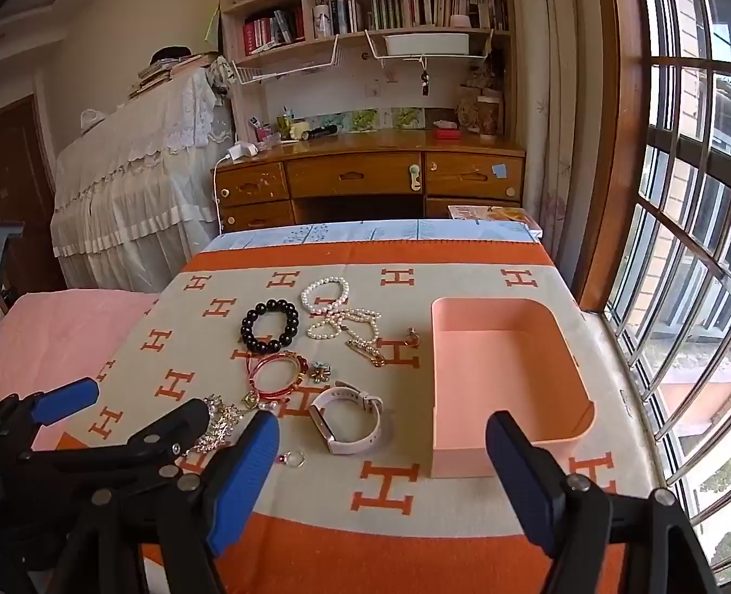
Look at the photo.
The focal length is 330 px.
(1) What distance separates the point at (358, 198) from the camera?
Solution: around 120.6 centimeters
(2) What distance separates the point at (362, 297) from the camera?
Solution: around 43.5 centimeters
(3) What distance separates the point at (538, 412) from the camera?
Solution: around 25.5 centimeters
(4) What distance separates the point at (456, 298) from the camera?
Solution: around 33.5 centimeters
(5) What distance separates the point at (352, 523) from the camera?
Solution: around 20.2 centimeters
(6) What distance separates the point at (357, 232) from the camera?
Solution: around 61.1 centimeters
